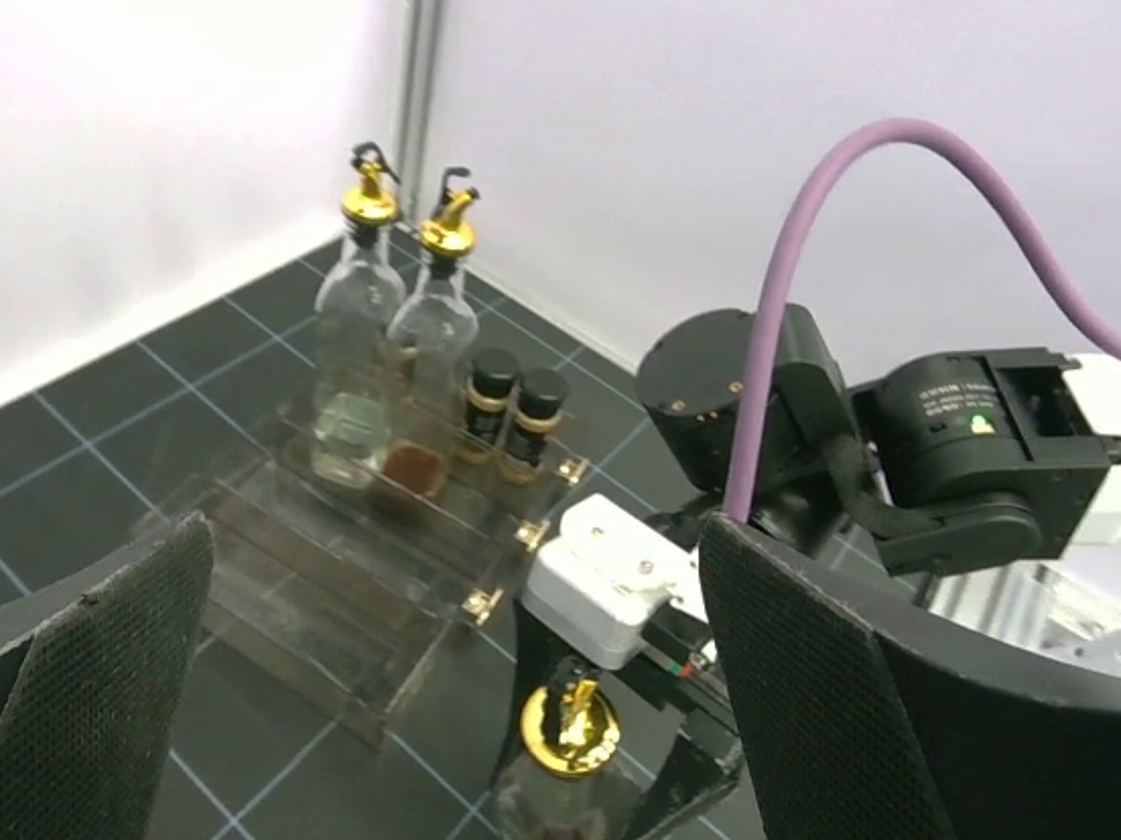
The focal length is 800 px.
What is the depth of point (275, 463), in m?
0.689
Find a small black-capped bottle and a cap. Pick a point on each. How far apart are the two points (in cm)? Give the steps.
Small black-capped bottle: at (541, 394), depth ≈ 64.5 cm
Cap: at (496, 370), depth ≈ 65.3 cm
Gap across the image ≈ 4.1 cm
Depth gap = 65.3 - 64.5 = 0.8 cm
Straight-line distance = √(gap across the image² + depth gap²) = √(4.1² + 0.8²) = 4.2 cm
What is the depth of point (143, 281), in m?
0.754
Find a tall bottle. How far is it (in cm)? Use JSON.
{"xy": [360, 295], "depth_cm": 54.8}
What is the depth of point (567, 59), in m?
0.781
